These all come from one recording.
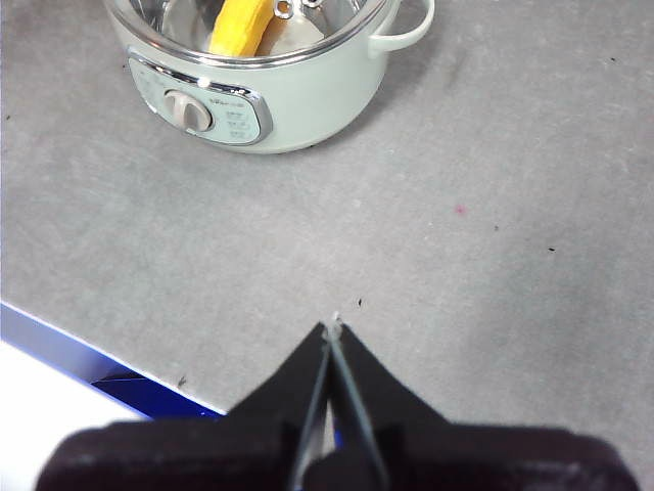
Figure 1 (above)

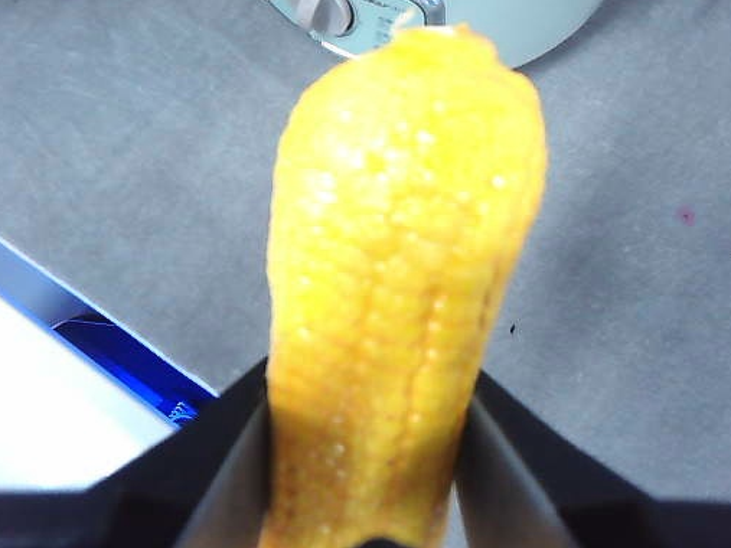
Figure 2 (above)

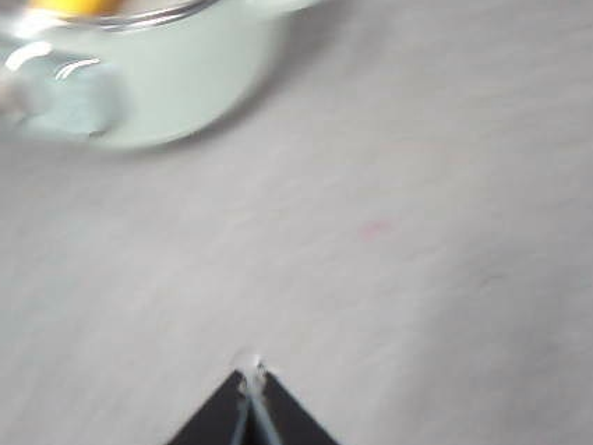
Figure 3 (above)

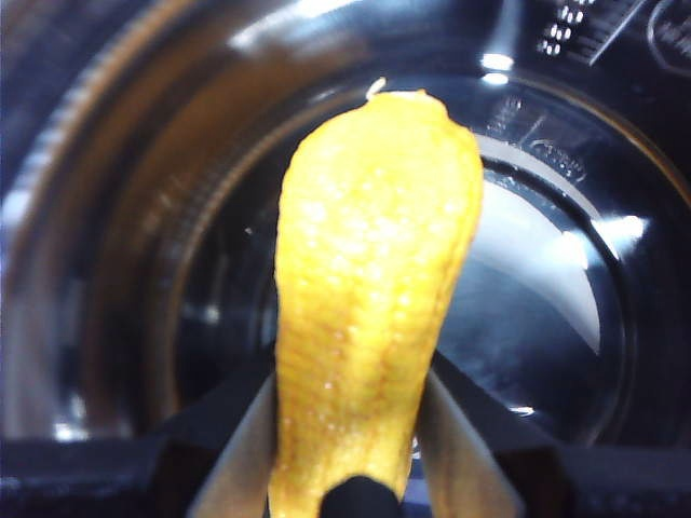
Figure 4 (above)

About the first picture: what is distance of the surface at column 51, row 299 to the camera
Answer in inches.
15.7
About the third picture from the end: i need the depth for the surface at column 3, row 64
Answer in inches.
15.8
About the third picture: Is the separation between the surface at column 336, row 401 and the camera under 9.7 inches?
No.
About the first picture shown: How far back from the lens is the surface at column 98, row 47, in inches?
19.3
